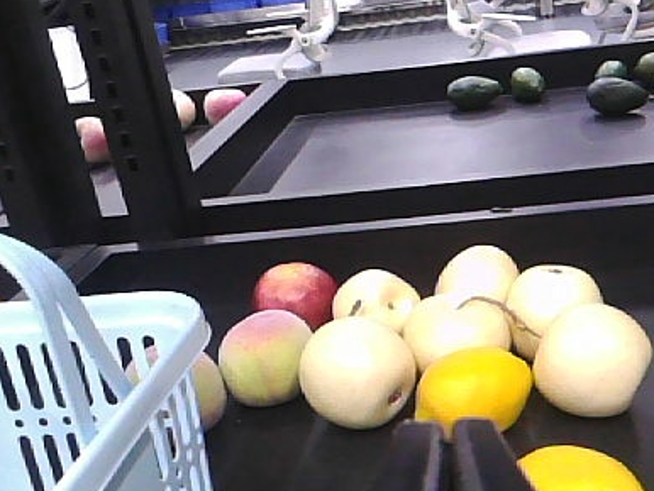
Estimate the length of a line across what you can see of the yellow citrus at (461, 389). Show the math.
Physical size: about 8.0 cm
Edge pixels: (417, 389), (531, 389)
Apparent size = 531 - 417 = 114 px
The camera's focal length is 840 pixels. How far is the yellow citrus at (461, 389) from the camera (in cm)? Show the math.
Depth = focal length * physical size / apparent size = 840 * 8.0 / 114 = 58.9 cm
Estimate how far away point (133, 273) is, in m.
0.848
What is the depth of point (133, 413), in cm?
39.3
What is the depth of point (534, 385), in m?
0.642
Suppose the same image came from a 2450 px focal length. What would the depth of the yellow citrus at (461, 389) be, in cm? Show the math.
Depth = focal length * physical size / apparent size = 2450 * 8.0 / 114 = 171.9 cm
